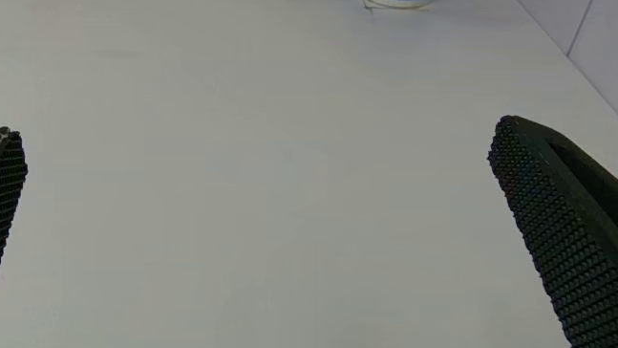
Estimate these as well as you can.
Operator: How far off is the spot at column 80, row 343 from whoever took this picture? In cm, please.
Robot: About 23.7 centimeters.
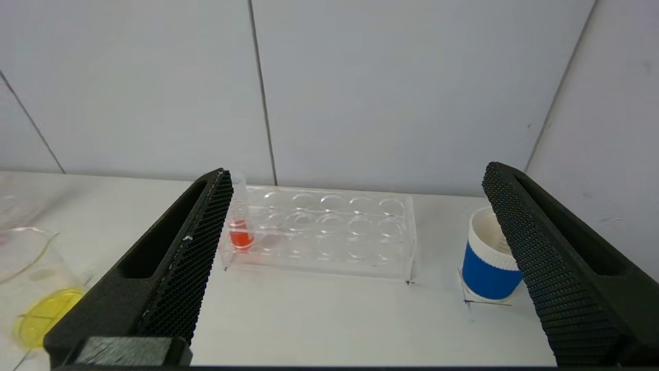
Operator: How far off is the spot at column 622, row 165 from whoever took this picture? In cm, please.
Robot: About 33.0 centimeters.
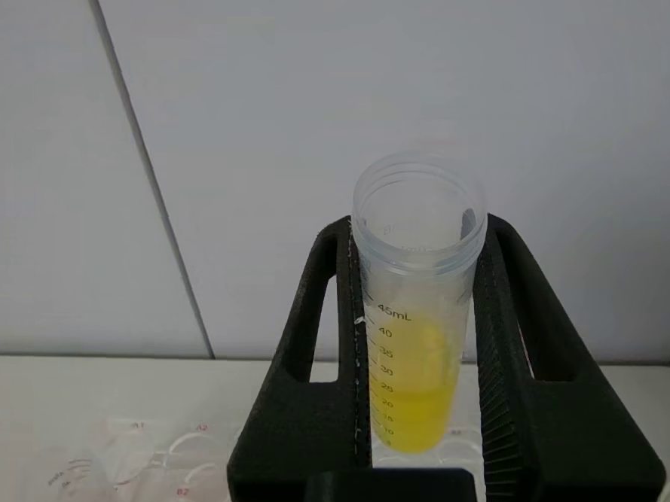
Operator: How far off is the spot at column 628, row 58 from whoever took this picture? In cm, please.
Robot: About 24.5 centimeters.
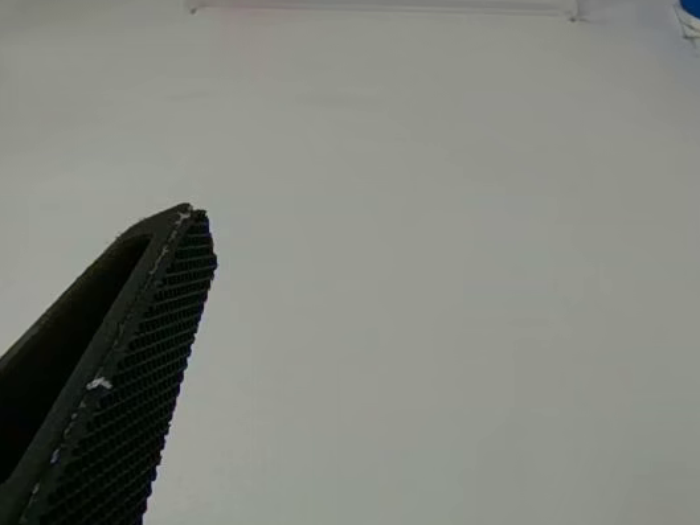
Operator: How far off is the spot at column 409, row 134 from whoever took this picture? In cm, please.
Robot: About 40.8 centimeters.
